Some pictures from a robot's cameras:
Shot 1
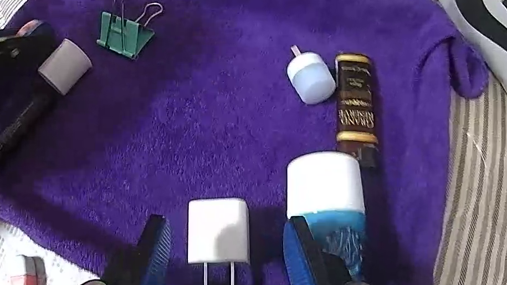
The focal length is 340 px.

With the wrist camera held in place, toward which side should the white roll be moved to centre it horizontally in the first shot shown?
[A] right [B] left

A

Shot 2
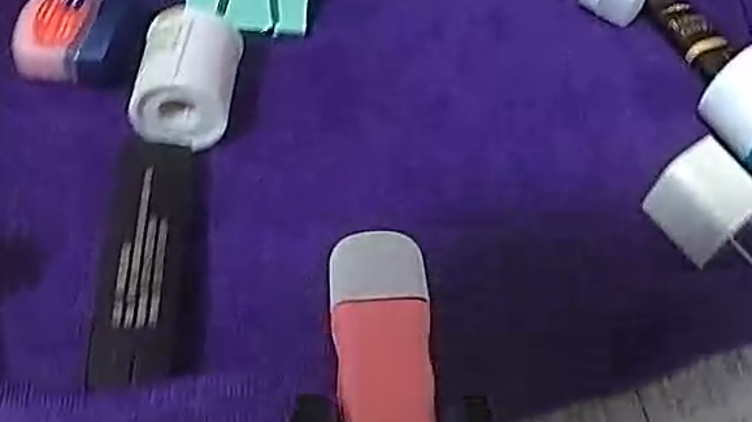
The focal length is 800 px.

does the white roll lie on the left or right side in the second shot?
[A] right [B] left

B

